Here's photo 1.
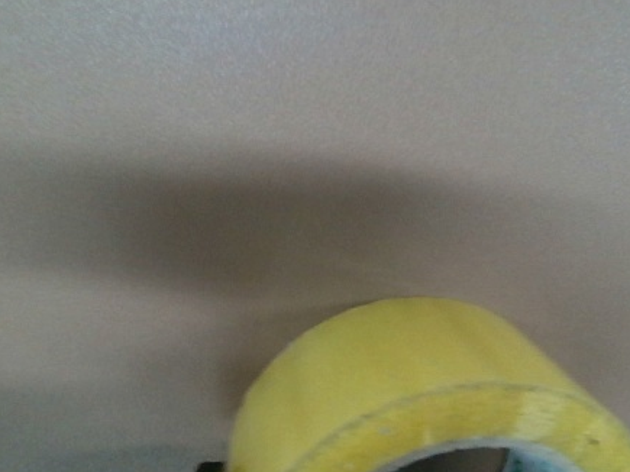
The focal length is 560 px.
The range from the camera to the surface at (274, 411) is 0.13 m.
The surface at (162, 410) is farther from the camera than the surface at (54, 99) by 0.02 m.
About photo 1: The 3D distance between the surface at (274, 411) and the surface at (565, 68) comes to 0.11 m.
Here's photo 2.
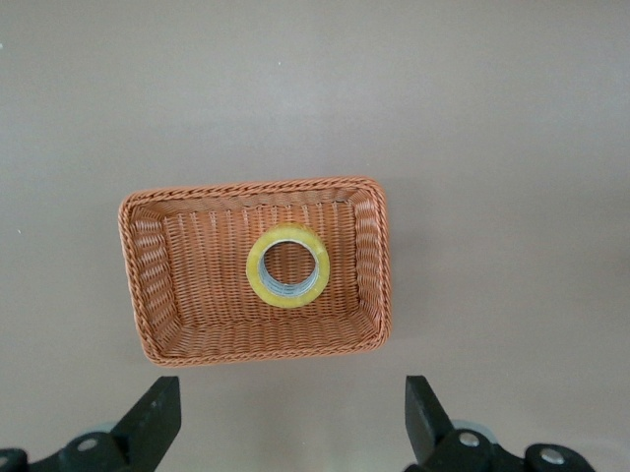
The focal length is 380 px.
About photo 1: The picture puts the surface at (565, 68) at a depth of 0.14 m.
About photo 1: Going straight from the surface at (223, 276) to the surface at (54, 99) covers 0.05 m.
